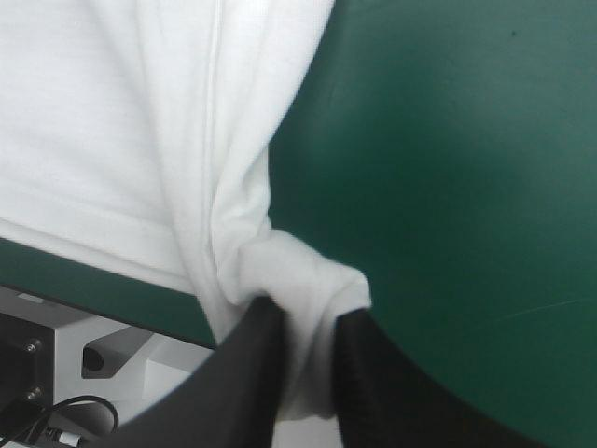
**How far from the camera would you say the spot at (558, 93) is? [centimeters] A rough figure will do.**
About 15 cm from the camera.

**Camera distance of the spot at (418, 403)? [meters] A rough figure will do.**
Maybe 0.07 m.

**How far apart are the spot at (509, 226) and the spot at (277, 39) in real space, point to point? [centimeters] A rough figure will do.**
The distance is about 10 cm.

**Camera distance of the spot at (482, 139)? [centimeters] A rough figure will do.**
Its depth is about 16 cm.

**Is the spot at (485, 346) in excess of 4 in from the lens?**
Yes

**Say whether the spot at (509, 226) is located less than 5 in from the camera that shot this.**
No

